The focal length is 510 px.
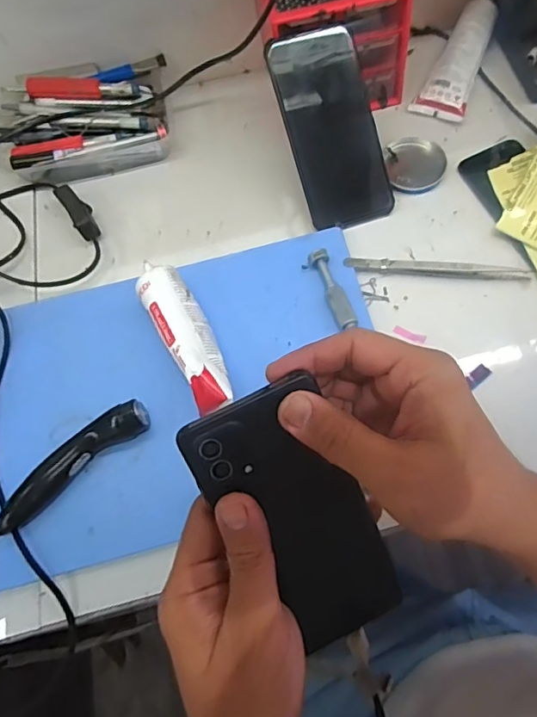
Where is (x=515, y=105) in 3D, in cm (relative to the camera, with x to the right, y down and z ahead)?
(25.1, -25.8, 47.3)

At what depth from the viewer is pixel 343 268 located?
1.413ft

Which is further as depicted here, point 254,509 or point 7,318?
point 7,318

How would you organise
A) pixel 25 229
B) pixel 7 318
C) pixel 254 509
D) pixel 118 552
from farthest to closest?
pixel 25 229, pixel 7 318, pixel 118 552, pixel 254 509

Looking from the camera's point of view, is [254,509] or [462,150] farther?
[462,150]

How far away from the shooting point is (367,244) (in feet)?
1.46

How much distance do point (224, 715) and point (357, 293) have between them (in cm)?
28.9

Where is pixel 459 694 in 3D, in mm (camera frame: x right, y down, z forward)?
(133, 228, 361)

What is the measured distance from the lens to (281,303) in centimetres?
43.2

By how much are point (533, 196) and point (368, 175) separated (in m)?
0.14

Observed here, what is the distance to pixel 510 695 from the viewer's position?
346 millimetres

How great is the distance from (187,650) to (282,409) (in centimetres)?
11.9

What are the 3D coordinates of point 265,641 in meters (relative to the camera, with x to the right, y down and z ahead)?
(0.001, 0.126, 0.245)

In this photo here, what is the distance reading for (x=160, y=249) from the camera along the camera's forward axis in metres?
0.47

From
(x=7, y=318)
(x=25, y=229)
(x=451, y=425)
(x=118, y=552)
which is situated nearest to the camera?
(x=451, y=425)

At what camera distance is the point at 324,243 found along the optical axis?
0.44 m

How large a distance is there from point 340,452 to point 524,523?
9.6 centimetres

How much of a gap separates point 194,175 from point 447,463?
396 mm

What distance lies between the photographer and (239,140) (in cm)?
52.0

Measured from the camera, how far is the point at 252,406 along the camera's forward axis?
257 millimetres

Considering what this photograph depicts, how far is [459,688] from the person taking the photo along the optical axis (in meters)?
0.37

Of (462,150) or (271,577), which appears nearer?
(271,577)

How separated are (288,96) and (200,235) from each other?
0.478 ft
